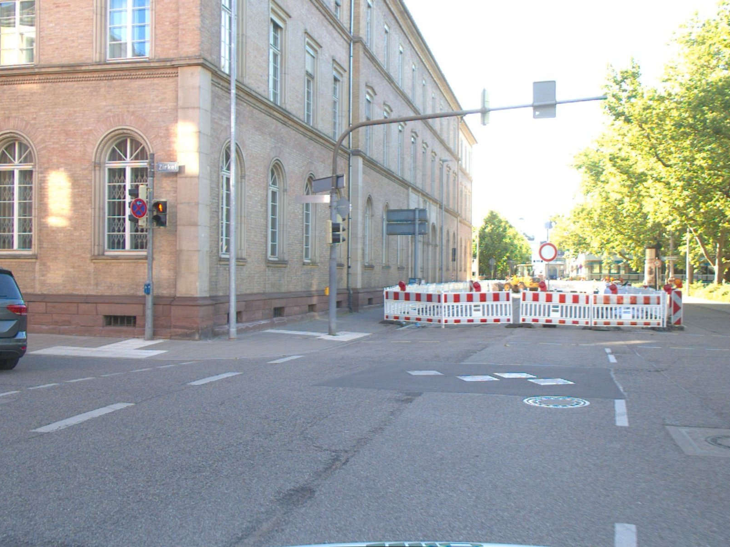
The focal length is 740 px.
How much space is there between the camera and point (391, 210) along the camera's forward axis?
106ft

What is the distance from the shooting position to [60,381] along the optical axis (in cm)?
1024

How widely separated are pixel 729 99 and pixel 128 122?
27467mm

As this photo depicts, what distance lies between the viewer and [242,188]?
62.5 feet

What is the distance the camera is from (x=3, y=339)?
10.6 metres

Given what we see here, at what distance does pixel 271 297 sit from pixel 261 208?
241 centimetres

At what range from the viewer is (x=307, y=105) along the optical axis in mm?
24496

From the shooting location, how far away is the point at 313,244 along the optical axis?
2484 centimetres

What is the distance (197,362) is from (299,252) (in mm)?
10123

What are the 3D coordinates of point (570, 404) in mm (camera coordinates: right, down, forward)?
(2375, 1447, 8480)

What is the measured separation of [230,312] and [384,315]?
9.89m

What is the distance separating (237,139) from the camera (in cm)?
1852

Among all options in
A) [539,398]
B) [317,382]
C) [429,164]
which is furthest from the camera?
[429,164]

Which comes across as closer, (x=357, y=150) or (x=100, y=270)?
(x=100, y=270)

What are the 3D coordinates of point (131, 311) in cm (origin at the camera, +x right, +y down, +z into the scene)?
(-533, 83, 1695)

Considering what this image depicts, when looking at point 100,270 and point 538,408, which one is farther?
point 100,270

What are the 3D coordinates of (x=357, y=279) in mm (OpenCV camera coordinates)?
(-275, 220, 28525)

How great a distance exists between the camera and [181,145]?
16.6m

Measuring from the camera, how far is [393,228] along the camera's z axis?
32.3m

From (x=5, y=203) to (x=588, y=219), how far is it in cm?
6444

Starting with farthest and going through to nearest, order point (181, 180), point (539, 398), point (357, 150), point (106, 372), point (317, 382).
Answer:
point (357, 150)
point (181, 180)
point (106, 372)
point (317, 382)
point (539, 398)

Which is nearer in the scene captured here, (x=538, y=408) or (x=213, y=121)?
(x=538, y=408)

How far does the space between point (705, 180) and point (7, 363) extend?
3402 centimetres
